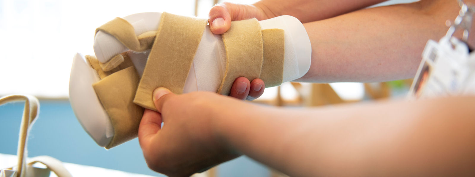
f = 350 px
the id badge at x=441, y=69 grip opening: 6.1 cm
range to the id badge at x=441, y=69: 40.2 cm
